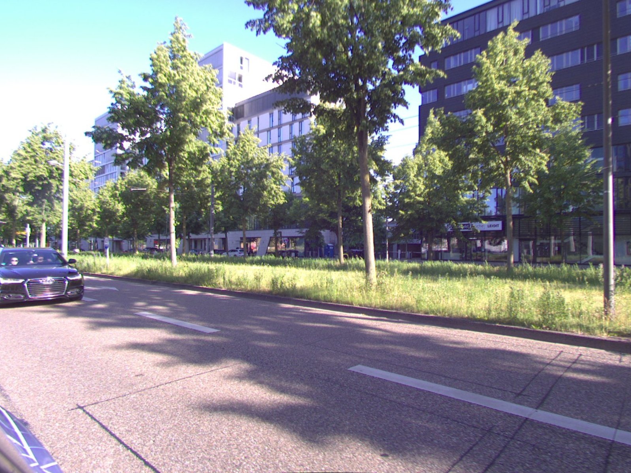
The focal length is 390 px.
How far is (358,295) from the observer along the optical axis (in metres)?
9.37

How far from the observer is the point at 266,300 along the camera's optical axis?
411 inches

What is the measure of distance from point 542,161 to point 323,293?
16.2 m

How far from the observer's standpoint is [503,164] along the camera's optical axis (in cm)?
1851

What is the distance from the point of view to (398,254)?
63059mm

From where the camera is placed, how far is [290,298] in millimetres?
10117

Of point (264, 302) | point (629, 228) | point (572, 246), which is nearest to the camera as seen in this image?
point (264, 302)

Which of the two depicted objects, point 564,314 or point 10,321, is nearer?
point 564,314

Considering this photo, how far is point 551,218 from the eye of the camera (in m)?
25.7

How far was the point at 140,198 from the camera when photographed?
4362 cm

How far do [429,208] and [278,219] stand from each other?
1963 centimetres

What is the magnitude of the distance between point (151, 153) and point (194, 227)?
139 ft

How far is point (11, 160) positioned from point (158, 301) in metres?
35.7

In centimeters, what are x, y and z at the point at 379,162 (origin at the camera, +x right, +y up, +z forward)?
(379, 423, 2315)

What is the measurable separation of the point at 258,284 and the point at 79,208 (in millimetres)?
55303

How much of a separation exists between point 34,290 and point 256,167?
2193 centimetres

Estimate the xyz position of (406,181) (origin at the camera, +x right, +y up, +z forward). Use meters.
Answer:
(7.52, 4.42, 32.16)

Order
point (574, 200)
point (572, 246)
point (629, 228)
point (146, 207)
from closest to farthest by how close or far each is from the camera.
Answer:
point (574, 200) < point (629, 228) < point (572, 246) < point (146, 207)

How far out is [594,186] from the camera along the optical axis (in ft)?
85.7

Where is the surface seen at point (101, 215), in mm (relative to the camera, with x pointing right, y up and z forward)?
(-27443, 2611, 51500)

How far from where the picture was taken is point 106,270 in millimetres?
19835

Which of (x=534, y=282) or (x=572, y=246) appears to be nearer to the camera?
(x=534, y=282)

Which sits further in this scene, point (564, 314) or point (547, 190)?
point (547, 190)
